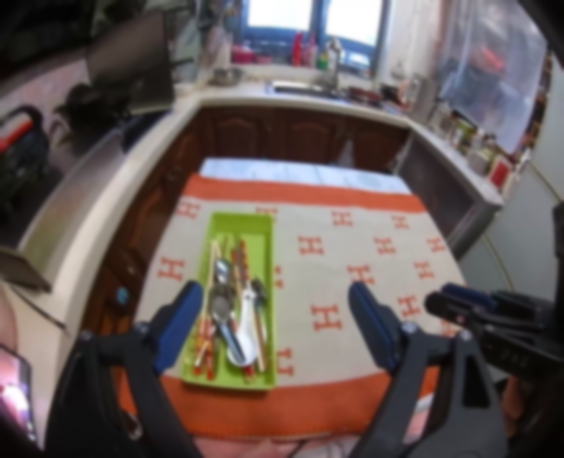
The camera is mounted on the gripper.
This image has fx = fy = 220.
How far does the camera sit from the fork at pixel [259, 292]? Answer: approx. 32.7 centimetres
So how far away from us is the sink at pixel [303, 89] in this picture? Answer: approx. 111.8 centimetres
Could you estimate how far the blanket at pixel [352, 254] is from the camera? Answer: approx. 41.8 centimetres
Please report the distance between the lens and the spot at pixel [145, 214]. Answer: approx. 49.6 centimetres
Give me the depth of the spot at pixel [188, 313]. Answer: approx. 9.6 centimetres
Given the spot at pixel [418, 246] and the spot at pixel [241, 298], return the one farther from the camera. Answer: the spot at pixel [418, 246]
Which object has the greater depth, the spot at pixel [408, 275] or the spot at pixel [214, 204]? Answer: the spot at pixel [214, 204]
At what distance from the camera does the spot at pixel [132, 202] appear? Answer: approx. 41.6 centimetres
